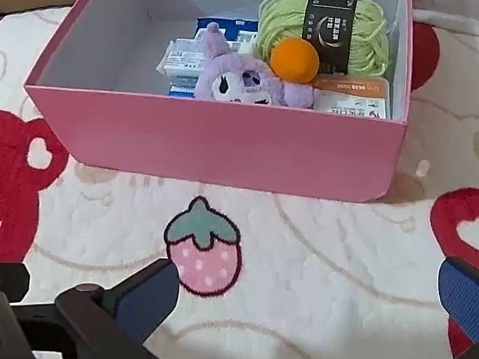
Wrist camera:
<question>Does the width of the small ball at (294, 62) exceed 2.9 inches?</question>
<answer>No</answer>
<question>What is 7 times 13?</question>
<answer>7 times 13 is 91.</answer>
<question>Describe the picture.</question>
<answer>A pink box holding a purple plush toy, green yarn, a small orange ball and some packets sits on a white blanket with a strawberry design, with gripper fingers at the edges.</answer>
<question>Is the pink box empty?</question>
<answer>No, the pink box has several things in it.</answer>
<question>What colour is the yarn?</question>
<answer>The yarn is light green.</answer>
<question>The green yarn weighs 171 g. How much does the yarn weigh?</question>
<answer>171 g</answer>
